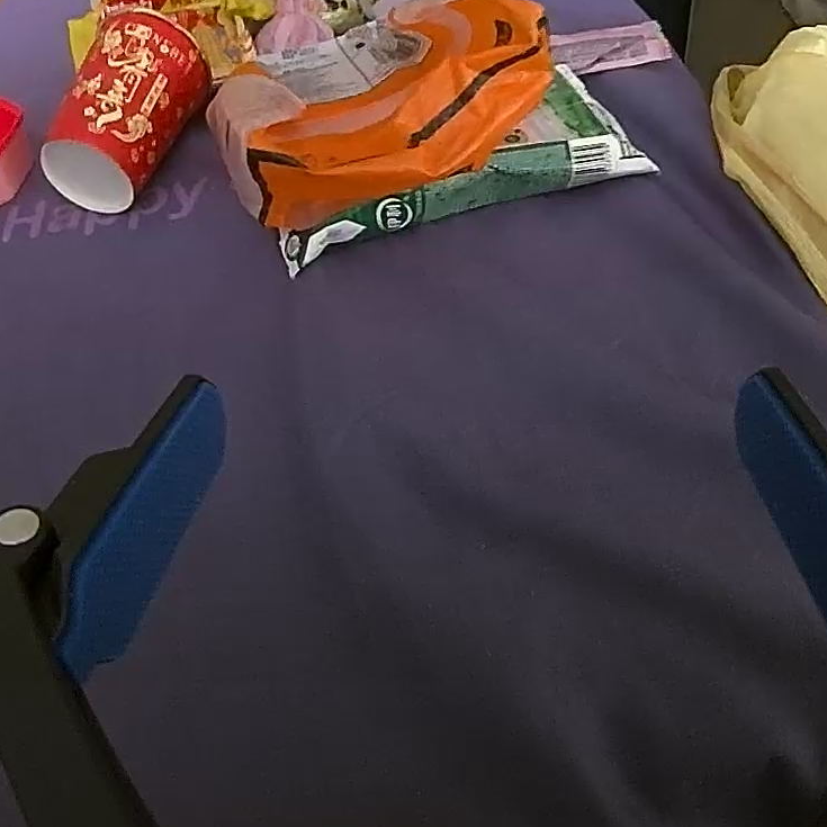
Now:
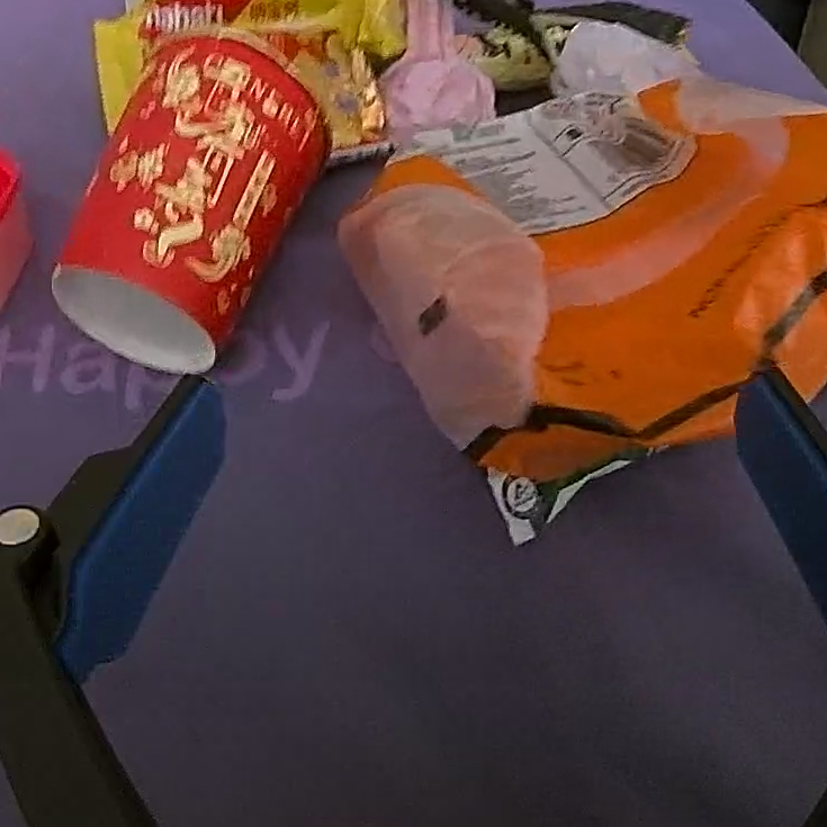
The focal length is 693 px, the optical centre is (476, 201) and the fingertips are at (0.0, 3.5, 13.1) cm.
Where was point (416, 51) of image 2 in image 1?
[280, 12]
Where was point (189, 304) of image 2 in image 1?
[113, 154]
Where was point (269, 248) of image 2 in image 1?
[168, 132]
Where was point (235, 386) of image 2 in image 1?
[147, 215]
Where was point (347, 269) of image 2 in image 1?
[215, 144]
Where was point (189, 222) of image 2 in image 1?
[114, 111]
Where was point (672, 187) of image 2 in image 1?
[412, 67]
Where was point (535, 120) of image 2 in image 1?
[341, 42]
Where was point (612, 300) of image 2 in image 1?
[352, 132]
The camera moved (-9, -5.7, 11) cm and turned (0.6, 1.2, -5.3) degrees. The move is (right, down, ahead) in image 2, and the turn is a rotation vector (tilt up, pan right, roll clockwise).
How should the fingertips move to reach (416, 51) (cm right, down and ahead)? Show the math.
In image 1: (280, 12)
Lens distortion: too large to triangulate
Depth by eye ~ 28.2 cm
Right of the camera = (x - centre x) * depth / focal length = (416 - 476) * 28.2 / 693 = -2.4 cm
Down from the camera = (y - centre y) * depth / focal length = (51 - 201) * 28.2 / 693 = -6.1 cm
Offset = (right, down, depth) - fingertips = (-2.4, -6.1, 28.2) - (0.0, 3.5, 13.1) = (-2.4, -9.6, 15.1) cm
Between the fingers? no
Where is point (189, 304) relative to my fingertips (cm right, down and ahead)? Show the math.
In image 1: (113, 154)
Lens distortion: too large to triangulate
Depth by eye ~ 15.6 cm
Right of the camera ~ -6.9 cm
Down from the camera ~ 2.5 cm
Offset = (right, down, depth) - fingertips = (-6.9, 2.5, 15.6) - (0.0, 3.5, 13.1) = (-6.9, -1.0, 2.5) cm
Between the fingers? no
